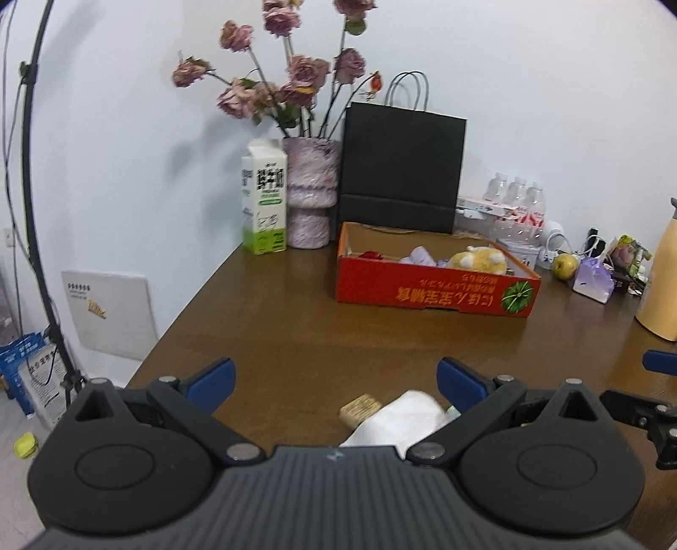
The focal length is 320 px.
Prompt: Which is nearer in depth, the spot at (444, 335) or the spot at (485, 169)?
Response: The spot at (444, 335) sits closer.

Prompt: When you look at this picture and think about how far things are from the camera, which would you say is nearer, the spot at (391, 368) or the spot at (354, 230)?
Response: The spot at (391, 368), by the look of it.

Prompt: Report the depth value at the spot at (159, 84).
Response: 24.7 inches or so.

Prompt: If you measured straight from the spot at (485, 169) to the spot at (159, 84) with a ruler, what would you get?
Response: Somewhere around 35.4 inches.

